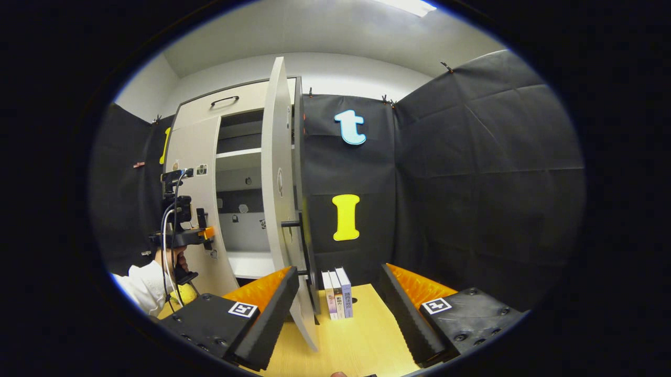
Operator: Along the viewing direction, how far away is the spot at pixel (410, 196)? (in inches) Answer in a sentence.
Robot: The estimated depth of the spot at pixel (410, 196) from the camera is 28.0 inches.
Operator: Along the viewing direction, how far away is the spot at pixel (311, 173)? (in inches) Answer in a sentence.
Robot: The estimated depth of the spot at pixel (311, 173) from the camera is 25.8 inches.
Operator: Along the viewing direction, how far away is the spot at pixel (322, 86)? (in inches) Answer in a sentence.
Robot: The estimated depth of the spot at pixel (322, 86) from the camera is 23.0 inches.
